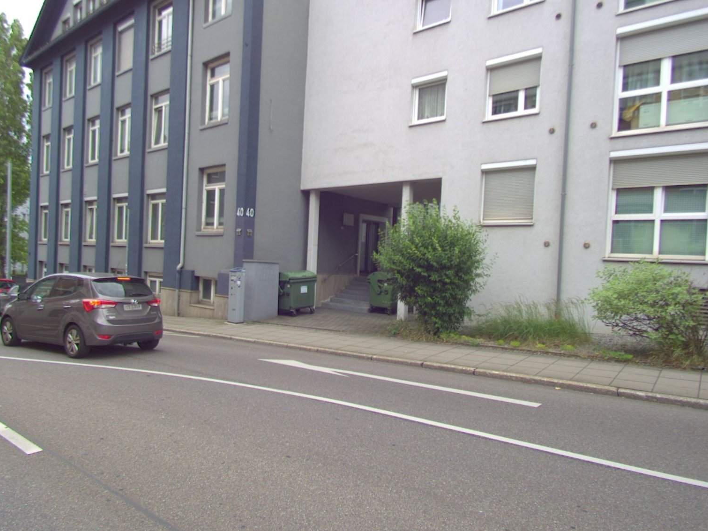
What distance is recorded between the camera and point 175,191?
17.1 metres

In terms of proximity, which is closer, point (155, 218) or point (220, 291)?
point (220, 291)

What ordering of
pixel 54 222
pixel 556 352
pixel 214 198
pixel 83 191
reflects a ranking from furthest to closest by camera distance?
pixel 54 222
pixel 83 191
pixel 214 198
pixel 556 352

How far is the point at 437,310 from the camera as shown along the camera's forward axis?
10829 mm

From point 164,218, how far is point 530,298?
591 inches

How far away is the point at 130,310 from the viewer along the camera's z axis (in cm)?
787

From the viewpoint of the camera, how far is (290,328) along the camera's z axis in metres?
13.3

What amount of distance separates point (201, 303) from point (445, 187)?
9.50 metres

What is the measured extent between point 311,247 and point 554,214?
26.4 ft

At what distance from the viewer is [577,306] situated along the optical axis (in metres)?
11.5

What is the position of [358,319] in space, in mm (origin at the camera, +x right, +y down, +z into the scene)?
(106, 1660, 14799)

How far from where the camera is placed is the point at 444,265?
10.5 metres

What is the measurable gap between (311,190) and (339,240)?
295cm

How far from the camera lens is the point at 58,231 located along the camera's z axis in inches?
944

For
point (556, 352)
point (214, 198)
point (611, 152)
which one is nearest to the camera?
point (556, 352)

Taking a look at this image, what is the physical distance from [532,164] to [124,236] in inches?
657

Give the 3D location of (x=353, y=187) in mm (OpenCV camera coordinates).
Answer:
(-45, -2575, 15905)

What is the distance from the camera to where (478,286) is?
11.0m

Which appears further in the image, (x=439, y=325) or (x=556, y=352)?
(x=439, y=325)

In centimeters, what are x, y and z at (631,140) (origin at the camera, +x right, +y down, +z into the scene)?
(614, -270, 1098)

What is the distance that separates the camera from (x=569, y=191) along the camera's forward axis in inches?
459

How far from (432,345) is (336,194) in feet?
32.1
